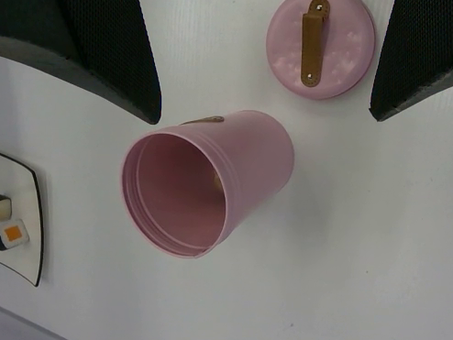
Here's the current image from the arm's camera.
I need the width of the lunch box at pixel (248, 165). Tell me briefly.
It's about 9.6 cm across.
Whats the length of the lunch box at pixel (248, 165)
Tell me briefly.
Around 17.6 cm long.
